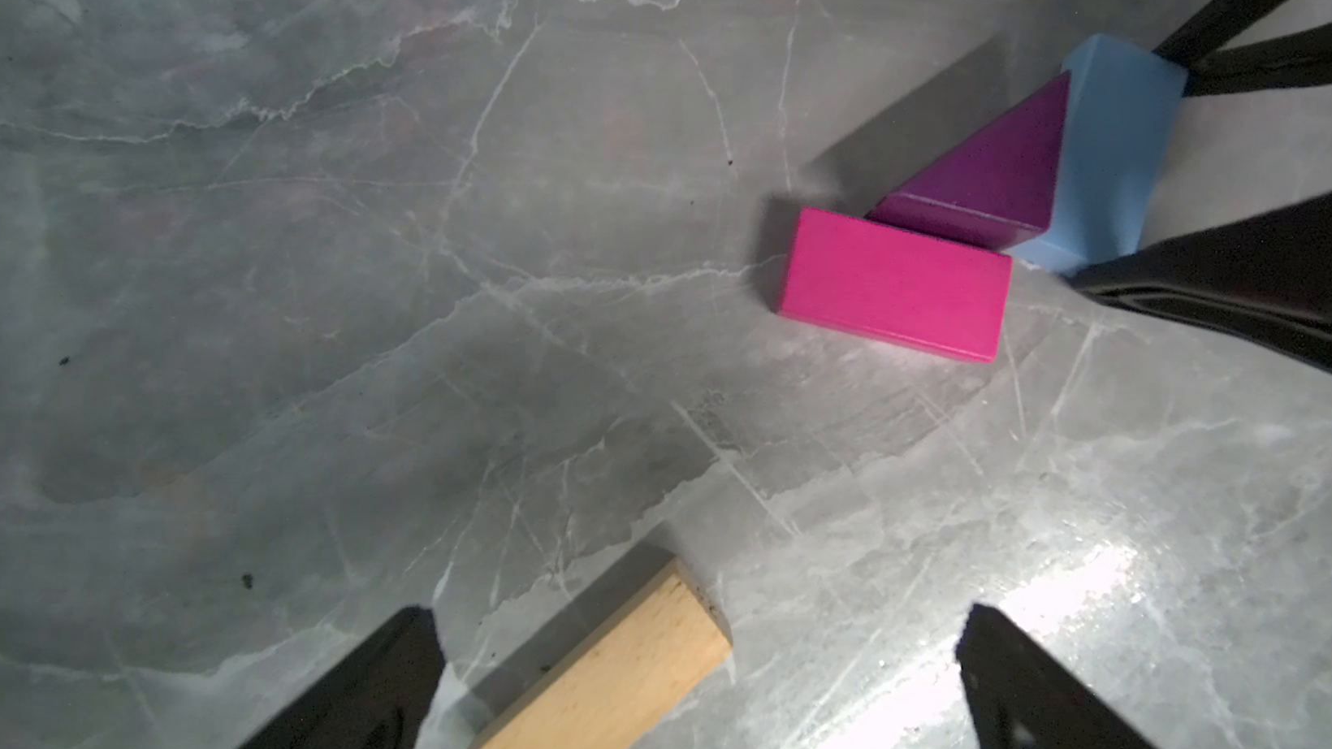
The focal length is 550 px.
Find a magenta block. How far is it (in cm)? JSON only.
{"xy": [898, 287], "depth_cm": 15.2}
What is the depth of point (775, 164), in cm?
17.1
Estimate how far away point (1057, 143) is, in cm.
14.4
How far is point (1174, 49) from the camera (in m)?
0.15
